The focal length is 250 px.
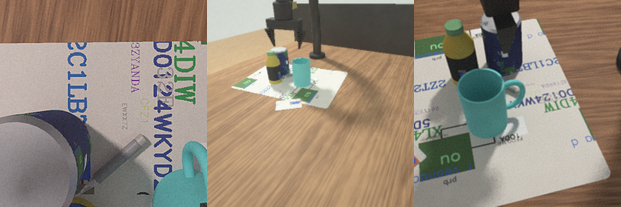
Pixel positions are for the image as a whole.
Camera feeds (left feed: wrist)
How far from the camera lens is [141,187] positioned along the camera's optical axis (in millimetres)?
255

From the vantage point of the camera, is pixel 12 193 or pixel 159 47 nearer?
pixel 12 193

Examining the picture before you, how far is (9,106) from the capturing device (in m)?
0.259

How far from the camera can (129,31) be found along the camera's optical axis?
0.836 ft

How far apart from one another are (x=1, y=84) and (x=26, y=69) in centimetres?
3.1

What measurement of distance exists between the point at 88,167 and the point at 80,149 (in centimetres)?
8.8

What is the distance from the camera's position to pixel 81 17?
25.6 cm

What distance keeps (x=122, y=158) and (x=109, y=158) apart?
18 millimetres

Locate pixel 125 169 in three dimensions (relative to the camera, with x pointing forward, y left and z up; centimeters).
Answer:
(25.5, -2.3, -6.8)

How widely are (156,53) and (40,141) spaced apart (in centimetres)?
15.9

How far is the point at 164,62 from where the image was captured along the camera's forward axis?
0.253m

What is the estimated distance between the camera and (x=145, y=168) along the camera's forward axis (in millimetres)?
254

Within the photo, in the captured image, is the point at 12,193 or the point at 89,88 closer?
the point at 12,193

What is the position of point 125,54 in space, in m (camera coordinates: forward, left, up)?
(0.254, -0.022, 0.051)

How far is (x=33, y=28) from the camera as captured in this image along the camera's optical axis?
0.847ft

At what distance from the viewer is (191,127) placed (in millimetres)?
253
